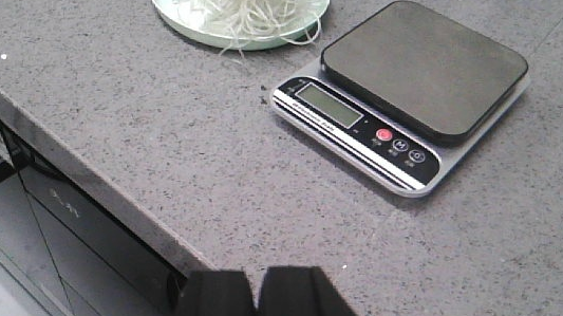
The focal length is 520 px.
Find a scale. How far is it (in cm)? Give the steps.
Position in the image: (402, 94)
Opposite edges: (345, 35), (469, 148)
Size in pixels = √((469 - 345)² + (148 - 35)²) = 168 px
True size ≈ 14.1 cm
Distance from the camera = focal length · true size / size in pixels = 520 · 14.1 / 168 = 43.6 cm
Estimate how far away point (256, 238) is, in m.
0.356
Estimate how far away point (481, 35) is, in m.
0.468
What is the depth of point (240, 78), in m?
0.462
